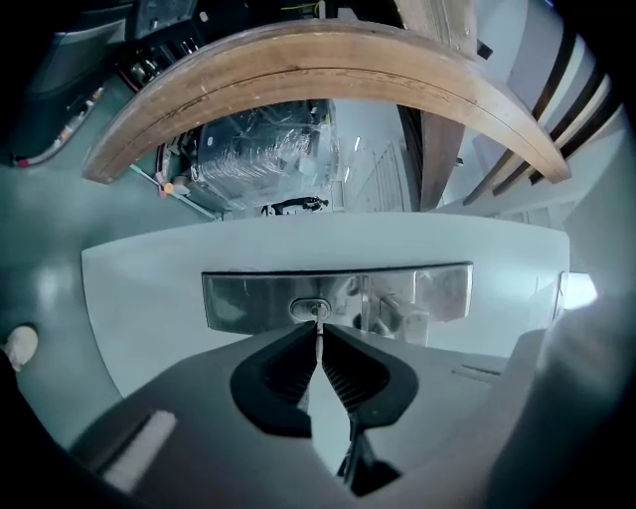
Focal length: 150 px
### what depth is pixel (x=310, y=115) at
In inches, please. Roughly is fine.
20 in.

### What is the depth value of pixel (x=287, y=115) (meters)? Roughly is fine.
0.52 m.

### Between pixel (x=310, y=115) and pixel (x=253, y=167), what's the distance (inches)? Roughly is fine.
14 in.

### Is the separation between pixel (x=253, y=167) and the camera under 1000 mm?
Yes.

